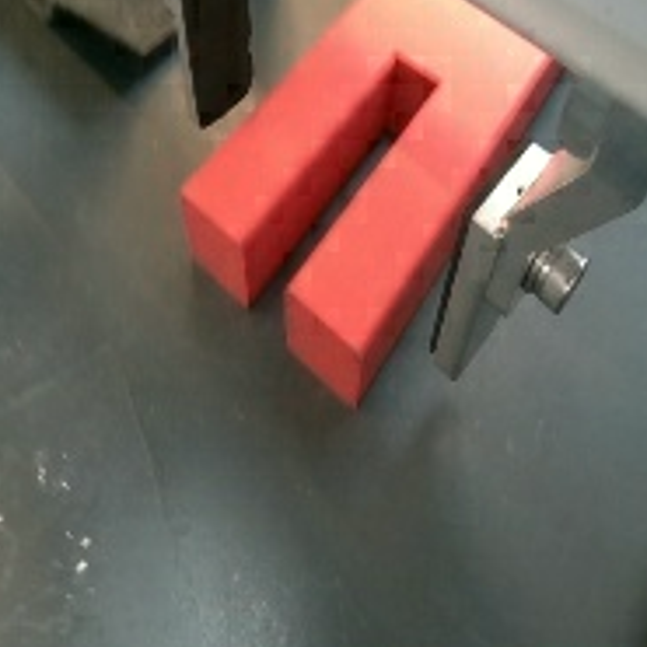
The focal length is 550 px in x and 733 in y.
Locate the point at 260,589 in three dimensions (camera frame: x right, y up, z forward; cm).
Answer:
(-1.5, -4.9, 13.3)

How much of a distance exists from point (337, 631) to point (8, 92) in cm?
18.4

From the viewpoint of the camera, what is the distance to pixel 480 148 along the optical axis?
159mm

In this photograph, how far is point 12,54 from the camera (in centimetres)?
20.6

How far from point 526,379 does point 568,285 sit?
0.047 meters

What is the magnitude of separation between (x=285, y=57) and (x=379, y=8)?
0.042 m

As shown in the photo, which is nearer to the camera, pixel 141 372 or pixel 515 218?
pixel 515 218

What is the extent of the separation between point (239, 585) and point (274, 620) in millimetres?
11

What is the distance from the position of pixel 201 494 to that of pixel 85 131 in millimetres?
112

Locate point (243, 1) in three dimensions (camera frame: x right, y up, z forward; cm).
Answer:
(-2.4, 7.1, 15.8)

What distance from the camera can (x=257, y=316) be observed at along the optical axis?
163 mm

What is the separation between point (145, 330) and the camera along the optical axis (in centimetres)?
16.0

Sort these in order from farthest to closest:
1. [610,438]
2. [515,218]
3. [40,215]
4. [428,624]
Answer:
[40,215], [610,438], [428,624], [515,218]

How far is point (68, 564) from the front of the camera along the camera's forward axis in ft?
0.437

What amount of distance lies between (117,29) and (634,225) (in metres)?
0.192

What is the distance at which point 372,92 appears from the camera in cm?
17.1

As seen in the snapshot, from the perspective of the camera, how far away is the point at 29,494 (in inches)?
5.50

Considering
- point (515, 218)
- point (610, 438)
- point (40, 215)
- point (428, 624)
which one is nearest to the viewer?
point (515, 218)

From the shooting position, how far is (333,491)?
143 millimetres

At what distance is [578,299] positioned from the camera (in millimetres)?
170

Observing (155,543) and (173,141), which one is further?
(173,141)

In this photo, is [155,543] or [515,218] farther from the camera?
[155,543]

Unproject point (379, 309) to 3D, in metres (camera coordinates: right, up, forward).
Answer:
(0.014, 0.003, 0.137)
